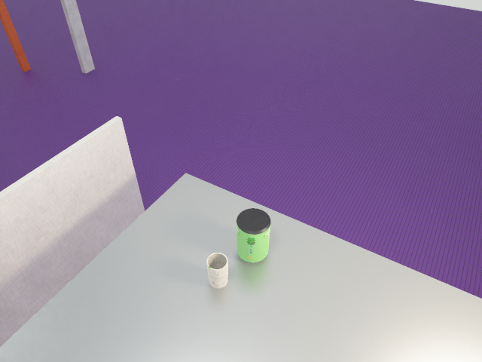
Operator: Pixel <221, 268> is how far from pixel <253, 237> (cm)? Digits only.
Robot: 10.6
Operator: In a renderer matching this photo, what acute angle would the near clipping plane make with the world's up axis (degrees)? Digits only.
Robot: 43
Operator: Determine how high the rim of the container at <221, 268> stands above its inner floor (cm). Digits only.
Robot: 6.8
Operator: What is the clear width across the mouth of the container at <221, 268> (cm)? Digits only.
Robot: 3.9
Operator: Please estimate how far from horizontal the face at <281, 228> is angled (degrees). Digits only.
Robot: 0
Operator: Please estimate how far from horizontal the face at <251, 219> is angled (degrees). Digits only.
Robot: 0
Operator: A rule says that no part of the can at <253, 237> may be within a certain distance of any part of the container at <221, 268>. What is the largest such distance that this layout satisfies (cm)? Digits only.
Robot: 5.1
